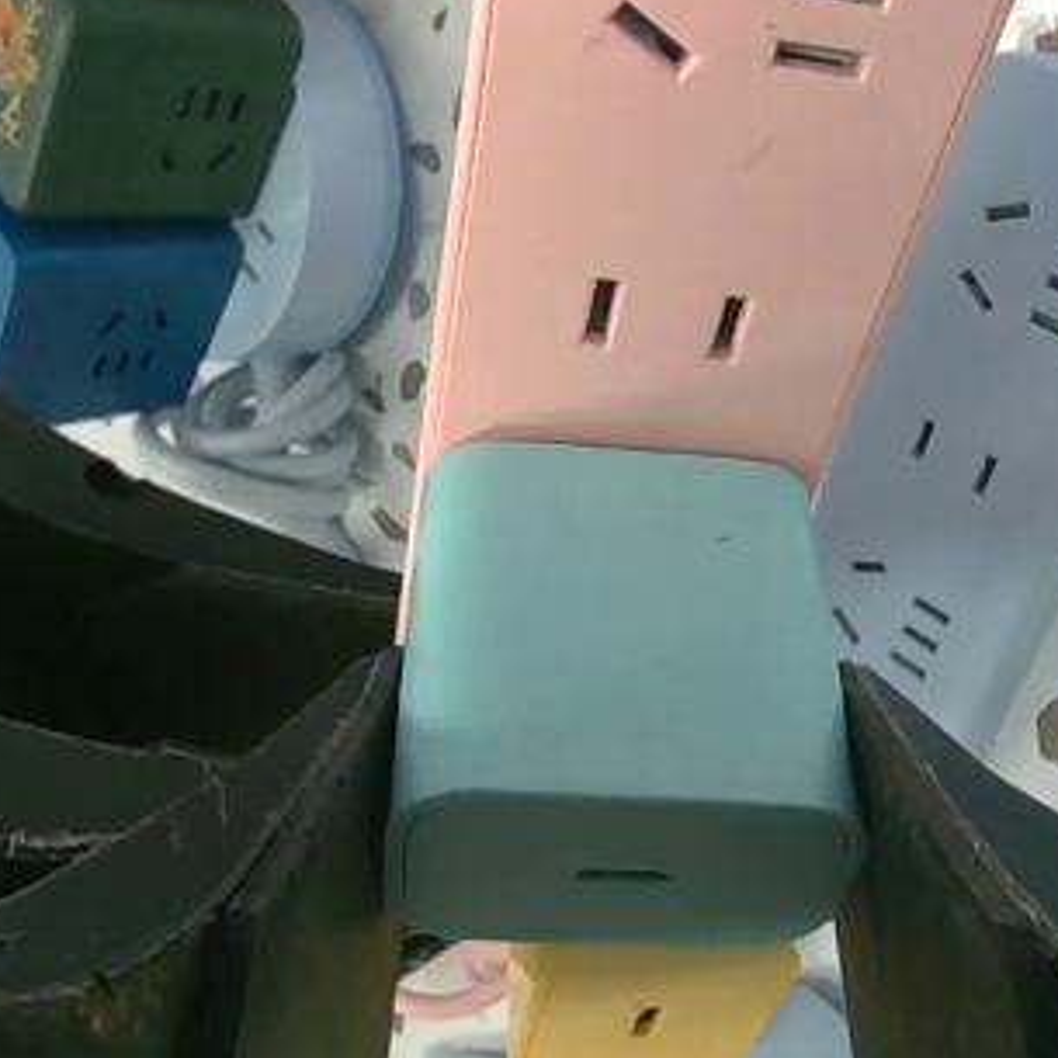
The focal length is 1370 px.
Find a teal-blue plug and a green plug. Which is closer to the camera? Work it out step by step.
Teal-blue plug: pixel (622, 744), depth ≈ 11.7 cm
Green plug: pixel (112, 60), depth ≈ 28.0 cm
Comparison: 11.7 < 28.0
Closer to the camera: teal-blue plug
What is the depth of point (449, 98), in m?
0.33
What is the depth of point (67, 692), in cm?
21.3
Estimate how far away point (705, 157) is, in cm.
12.0
